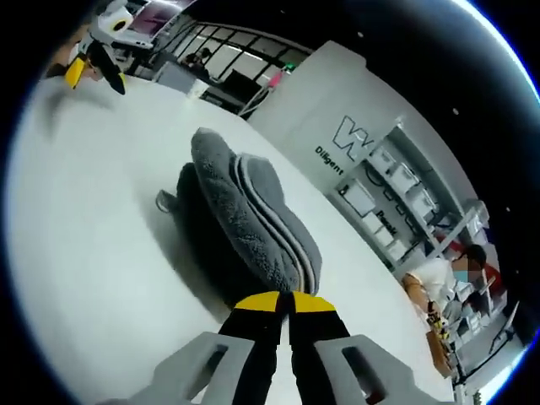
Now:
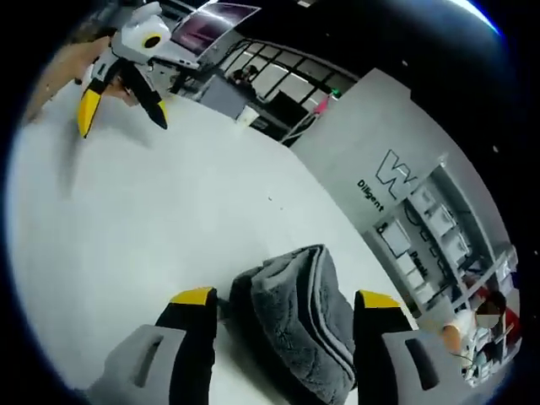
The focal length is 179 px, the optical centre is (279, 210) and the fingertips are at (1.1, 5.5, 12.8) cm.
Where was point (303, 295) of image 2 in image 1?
[232, 159]
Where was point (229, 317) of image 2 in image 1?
[177, 212]
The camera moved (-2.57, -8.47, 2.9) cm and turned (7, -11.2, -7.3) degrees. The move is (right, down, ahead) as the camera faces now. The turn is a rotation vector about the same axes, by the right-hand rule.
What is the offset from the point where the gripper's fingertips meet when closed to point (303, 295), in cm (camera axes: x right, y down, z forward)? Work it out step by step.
Match in image 1: (232, 159)
Lens distortion: too large to triangulate
Depth by eye ~ 13.3 cm
Right of the camera ~ 1.9 cm
Down from the camera ~ 6.9 cm
Offset = (right, down, depth) - fingertips = (1.9, 6.9, 13.3) - (1.1, 5.5, 12.8) = (0.8, 1.4, 0.5) cm
Between the fingers? maybe
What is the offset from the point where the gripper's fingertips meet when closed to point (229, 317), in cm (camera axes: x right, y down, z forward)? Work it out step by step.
Match in image 1: (177, 212)
Lens distortion: too large to triangulate
Depth by eye ~ 15.5 cm
Right of the camera ~ -5.1 cm
Down from the camera ~ 11.0 cm
Offset = (right, down, depth) - fingertips = (-5.1, 11.0, 15.5) - (1.1, 5.5, 12.8) = (-6.2, 5.5, 2.7) cm
Between the fingers? no
